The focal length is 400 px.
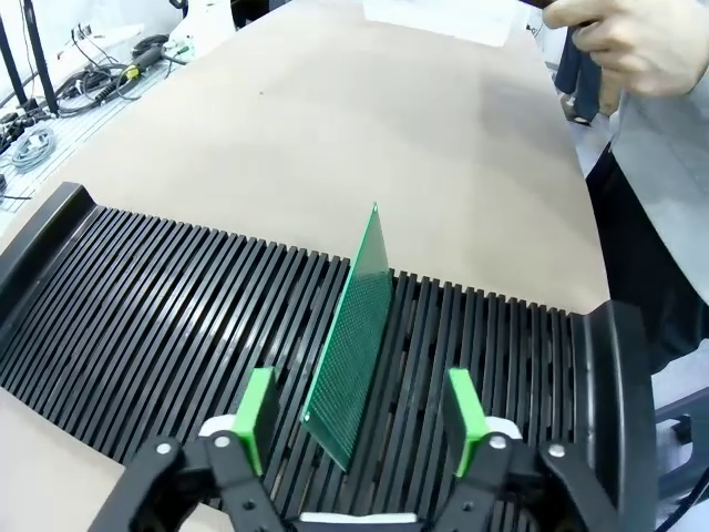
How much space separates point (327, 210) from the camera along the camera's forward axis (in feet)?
1.099

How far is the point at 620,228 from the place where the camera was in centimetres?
41.2

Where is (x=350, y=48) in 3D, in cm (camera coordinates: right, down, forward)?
(-0.6, -37.9, 58.6)

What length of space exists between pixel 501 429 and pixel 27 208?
0.477 meters

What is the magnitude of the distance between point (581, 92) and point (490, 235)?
259.3 centimetres

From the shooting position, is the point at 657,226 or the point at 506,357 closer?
the point at 506,357

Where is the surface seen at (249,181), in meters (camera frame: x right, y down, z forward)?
(-0.098, -0.089, 0.356)

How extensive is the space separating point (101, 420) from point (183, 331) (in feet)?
0.258

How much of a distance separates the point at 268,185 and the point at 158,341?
0.182m

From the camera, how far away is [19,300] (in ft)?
0.757

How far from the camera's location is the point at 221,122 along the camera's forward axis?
42.3 cm

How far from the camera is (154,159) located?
37.8cm

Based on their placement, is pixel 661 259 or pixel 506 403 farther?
pixel 661 259

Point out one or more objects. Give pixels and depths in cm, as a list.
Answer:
- rack [144,321]: 23.4 cm

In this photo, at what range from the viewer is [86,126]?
0.688 meters

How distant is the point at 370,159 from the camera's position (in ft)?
1.262

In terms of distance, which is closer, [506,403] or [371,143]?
[506,403]

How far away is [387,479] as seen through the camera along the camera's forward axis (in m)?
0.188
